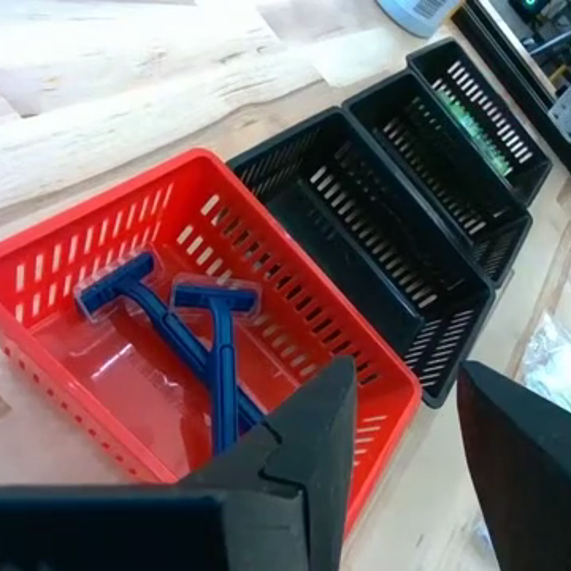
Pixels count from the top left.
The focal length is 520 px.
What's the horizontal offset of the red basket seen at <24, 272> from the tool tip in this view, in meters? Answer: left: 0.123
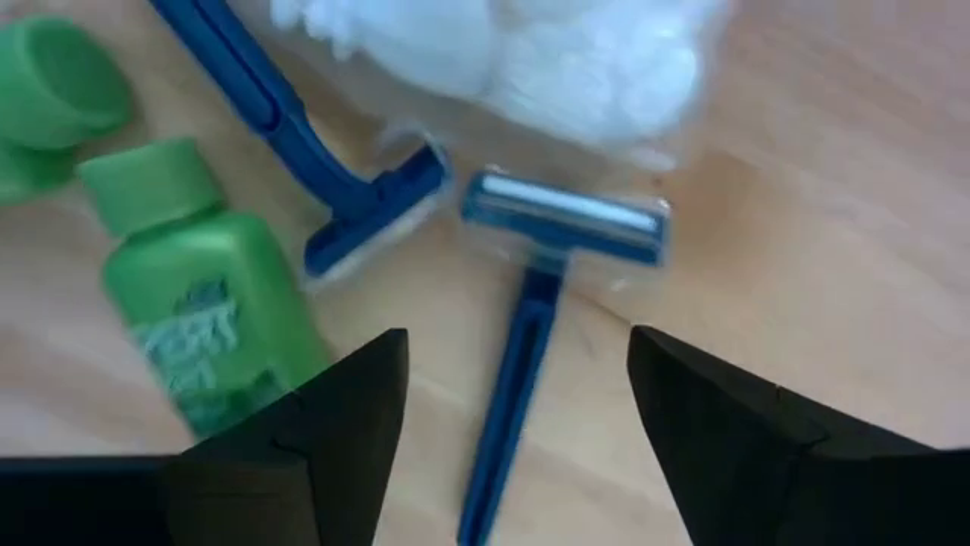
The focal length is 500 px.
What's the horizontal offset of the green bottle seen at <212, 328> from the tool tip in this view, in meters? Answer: left: 0.066
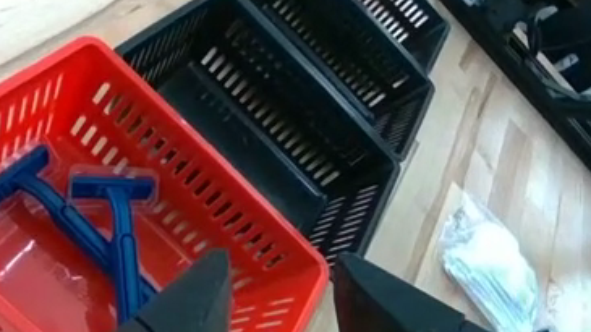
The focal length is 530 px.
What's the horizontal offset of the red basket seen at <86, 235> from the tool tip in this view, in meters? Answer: left: 0.075
